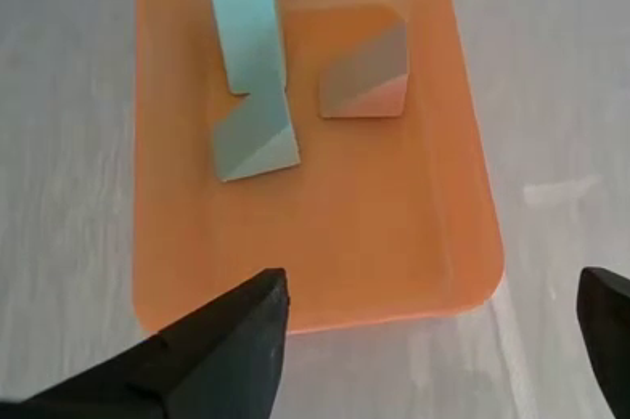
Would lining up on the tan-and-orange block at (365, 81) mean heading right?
No.
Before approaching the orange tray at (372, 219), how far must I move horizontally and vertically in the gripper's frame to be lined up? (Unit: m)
0.014 m left and 0.037 m down.
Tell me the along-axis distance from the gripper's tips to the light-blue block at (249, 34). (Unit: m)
0.168 m.
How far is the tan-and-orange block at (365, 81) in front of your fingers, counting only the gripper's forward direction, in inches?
6.1 in.
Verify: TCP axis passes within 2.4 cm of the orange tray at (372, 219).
No.
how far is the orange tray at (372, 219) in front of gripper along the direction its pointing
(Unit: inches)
5.5 in.
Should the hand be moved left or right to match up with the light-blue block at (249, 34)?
Left.
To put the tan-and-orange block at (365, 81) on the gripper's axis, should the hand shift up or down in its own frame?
Up.
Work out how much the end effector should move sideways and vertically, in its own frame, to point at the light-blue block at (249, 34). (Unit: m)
0.073 m left and 0.047 m up.
